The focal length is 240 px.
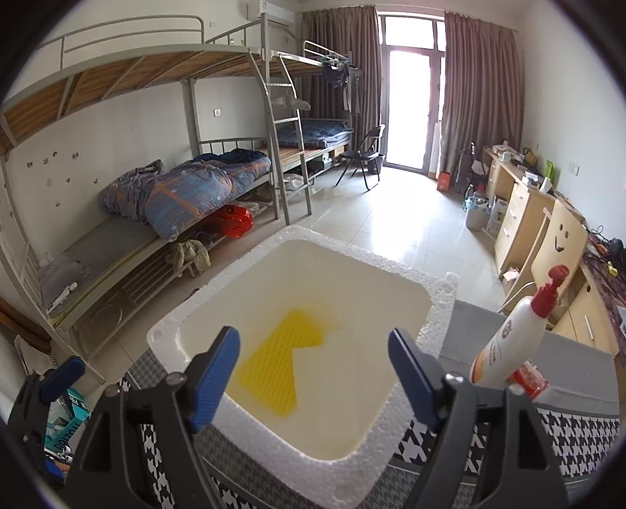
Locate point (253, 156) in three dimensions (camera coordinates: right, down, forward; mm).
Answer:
(-462, -852, 1670)

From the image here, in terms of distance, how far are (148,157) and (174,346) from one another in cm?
230.6

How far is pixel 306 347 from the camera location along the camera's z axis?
0.868ft

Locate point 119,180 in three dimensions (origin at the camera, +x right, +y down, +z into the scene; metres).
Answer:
(-1.585, -0.702, 1.383)

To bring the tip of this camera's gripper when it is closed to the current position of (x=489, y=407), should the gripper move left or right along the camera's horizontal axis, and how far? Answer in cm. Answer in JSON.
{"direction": "right", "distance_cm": 5.6}

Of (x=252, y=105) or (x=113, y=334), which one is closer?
(x=113, y=334)

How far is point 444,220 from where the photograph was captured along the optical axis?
217.4 centimetres

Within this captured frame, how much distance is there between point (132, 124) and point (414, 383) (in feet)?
7.84

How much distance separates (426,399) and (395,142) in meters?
3.85

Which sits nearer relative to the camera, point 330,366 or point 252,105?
point 330,366

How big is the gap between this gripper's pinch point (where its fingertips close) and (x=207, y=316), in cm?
9.3

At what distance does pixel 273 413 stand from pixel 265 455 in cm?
16.2

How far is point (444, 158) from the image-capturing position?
2.76 metres

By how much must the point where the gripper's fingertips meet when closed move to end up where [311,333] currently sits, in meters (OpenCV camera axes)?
(-0.003, 0.039, 0.140)

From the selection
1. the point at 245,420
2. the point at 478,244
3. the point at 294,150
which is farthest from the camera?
the point at 294,150

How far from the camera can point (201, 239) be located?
5.314 feet

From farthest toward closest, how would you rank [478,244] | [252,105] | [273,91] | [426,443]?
[252,105]
[478,244]
[273,91]
[426,443]

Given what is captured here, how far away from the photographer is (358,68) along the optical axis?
8.135ft

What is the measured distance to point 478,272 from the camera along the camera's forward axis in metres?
1.56

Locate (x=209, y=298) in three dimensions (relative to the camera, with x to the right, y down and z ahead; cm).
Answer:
(-7.9, 2.4, 16.9)

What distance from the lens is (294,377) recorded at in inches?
9.90

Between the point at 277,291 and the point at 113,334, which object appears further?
the point at 113,334

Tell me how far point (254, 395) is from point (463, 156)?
3.18 m

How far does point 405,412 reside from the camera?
101 mm

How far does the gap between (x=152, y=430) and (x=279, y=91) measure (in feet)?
6.94

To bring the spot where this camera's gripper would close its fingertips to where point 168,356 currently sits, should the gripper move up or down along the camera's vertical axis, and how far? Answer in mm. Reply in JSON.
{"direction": "down", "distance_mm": 22}

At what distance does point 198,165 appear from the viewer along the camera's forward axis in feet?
4.04
